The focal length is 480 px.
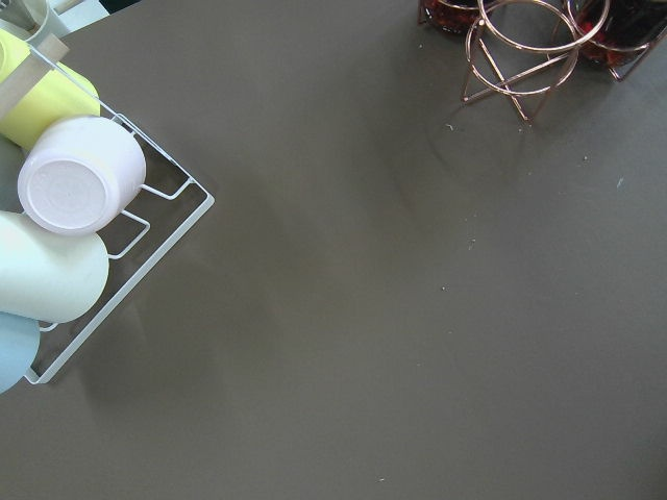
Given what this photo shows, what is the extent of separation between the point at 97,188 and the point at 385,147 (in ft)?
0.802

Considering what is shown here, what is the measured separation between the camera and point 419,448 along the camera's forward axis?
15.22 inches

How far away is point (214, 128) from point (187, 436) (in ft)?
0.913

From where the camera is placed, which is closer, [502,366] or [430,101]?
[502,366]

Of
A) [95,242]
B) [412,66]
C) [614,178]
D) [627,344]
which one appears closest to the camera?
[95,242]

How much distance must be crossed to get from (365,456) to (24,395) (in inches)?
12.08

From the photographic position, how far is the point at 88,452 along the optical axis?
0.415m

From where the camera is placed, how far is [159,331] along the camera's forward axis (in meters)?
0.429

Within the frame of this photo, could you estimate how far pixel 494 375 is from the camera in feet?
1.283

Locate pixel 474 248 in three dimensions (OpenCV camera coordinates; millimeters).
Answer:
(120, -4, 412)

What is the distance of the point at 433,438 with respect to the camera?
0.387 m

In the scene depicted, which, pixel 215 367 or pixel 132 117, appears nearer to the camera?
pixel 215 367

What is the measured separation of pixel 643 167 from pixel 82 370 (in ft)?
1.696

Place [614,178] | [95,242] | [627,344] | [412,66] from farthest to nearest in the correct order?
[412,66] → [614,178] → [627,344] → [95,242]

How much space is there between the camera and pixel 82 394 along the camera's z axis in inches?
16.75

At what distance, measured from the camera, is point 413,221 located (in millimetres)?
422

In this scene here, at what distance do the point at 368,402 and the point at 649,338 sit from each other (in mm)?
230

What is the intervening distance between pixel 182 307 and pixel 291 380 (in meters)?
0.117

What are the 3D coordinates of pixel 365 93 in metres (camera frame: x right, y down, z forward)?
(0.029, -0.148, 0.450)

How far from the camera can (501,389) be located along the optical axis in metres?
0.388

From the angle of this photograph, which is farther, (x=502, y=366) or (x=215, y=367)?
(x=215, y=367)

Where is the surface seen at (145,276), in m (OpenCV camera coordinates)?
(-0.171, 0.022, 0.440)

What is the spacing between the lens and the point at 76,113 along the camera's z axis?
349 millimetres
